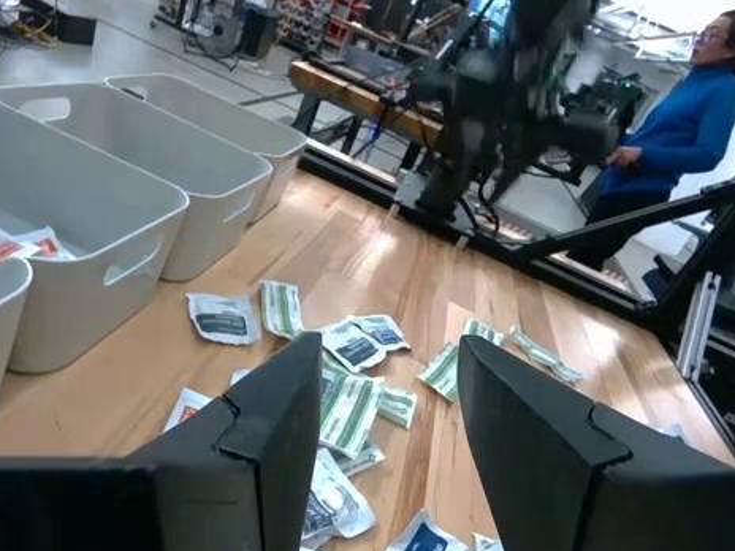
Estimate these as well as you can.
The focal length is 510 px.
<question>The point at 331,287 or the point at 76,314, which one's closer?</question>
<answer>The point at 76,314</answer>
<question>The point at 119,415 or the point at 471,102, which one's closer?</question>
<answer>The point at 119,415</answer>
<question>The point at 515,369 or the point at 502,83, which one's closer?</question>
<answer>The point at 515,369</answer>
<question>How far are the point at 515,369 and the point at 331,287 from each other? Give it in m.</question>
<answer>0.407 meters</answer>
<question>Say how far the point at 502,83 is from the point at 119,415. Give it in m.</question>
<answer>0.380 meters</answer>
